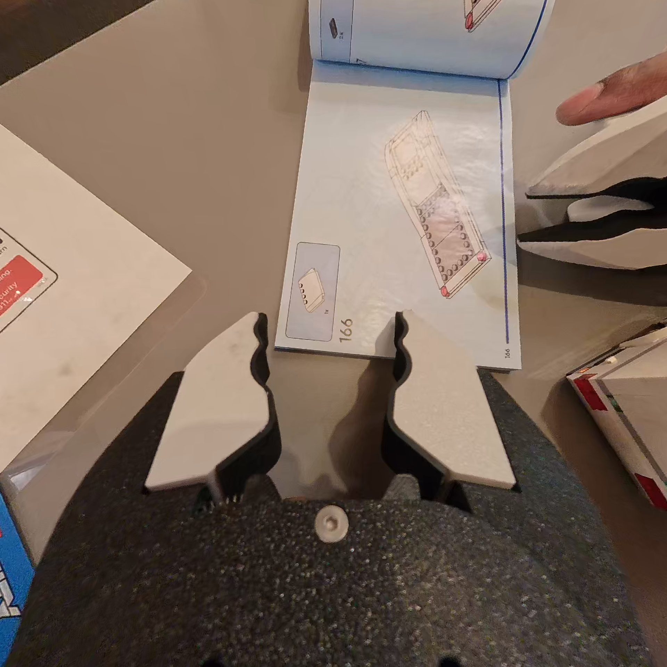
Estimate depth: the point at (405,83). [centimetres] Just the number. 17.8
From this vantage point, how far off is the point at (444,50) in centimetres? Just the number. 15.9
How far is the point at (8,212) away from the point at (425,269) in centimetres? Just the number. 23.4
